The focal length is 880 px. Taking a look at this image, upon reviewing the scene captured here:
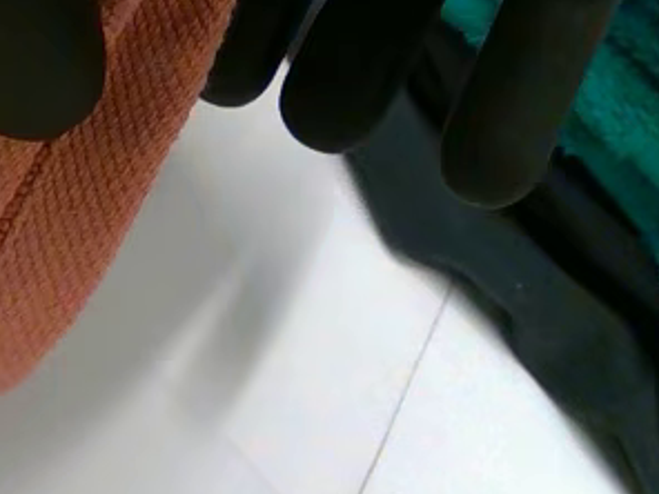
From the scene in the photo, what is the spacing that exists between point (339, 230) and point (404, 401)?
0.05m

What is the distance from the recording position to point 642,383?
0.27 meters

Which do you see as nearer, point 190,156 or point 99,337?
point 99,337

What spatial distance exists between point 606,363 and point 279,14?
0.555ft

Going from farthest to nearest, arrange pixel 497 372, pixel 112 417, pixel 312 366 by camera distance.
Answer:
1. pixel 497 372
2. pixel 312 366
3. pixel 112 417

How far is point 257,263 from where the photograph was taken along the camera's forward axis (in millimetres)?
209

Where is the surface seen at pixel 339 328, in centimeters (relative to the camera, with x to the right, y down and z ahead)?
(0.2, 2.0, 22.2)

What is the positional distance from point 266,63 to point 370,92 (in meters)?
0.02

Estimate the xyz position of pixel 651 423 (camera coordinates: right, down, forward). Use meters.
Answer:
(0.092, 0.050, 0.270)

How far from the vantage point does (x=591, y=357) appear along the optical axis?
0.27 metres

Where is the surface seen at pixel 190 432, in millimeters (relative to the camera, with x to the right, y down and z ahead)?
(-28, 36, 174)

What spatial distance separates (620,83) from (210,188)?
10.9 cm

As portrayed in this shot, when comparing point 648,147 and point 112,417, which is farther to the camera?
point 648,147

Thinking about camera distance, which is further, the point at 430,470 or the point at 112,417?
the point at 430,470

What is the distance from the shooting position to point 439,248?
25.7 cm

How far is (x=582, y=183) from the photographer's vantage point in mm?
262

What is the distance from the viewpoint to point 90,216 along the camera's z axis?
114 mm

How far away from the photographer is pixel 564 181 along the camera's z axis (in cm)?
26.0

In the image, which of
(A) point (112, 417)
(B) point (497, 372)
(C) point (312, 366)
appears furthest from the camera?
(B) point (497, 372)

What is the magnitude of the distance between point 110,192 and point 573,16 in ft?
0.23

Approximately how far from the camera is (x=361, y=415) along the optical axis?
0.21 metres

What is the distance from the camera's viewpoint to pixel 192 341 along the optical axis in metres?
0.18

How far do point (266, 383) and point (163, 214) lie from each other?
0.04 metres
